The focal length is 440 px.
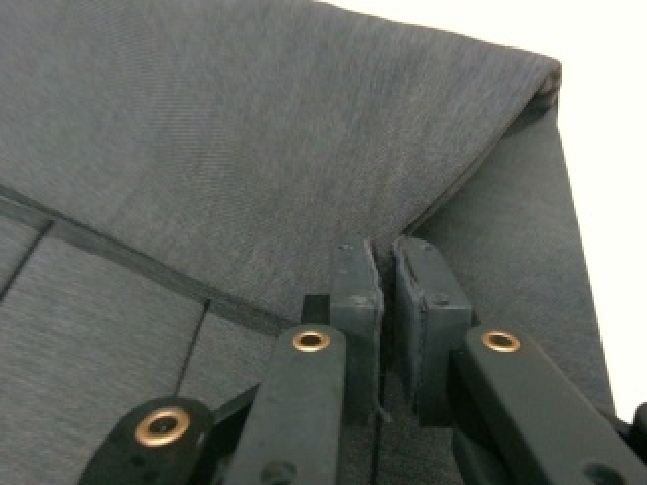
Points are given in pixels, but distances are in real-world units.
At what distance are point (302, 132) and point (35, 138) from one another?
0.093m

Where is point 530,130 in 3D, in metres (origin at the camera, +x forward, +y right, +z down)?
(0.153, 0.074, -0.040)

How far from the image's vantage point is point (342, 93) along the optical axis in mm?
160

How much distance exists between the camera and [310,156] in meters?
0.145

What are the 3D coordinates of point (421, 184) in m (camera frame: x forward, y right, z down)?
(0.132, 0.030, -0.017)

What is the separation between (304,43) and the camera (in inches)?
6.62

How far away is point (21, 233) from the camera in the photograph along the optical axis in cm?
13.1

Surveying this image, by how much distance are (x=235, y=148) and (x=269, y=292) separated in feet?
0.189

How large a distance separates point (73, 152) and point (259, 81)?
2.69 inches

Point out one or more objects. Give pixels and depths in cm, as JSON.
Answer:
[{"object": "skirt fabric", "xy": [219, 142], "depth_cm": 15.0}]

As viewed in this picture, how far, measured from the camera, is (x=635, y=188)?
0.144 metres

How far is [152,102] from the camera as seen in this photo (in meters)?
0.164

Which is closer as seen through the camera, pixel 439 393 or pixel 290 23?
pixel 439 393

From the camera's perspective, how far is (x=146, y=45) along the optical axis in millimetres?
173

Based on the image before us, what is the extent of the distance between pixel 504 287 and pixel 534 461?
0.071 m

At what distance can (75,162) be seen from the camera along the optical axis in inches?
5.80

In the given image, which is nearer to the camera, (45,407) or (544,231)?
(45,407)
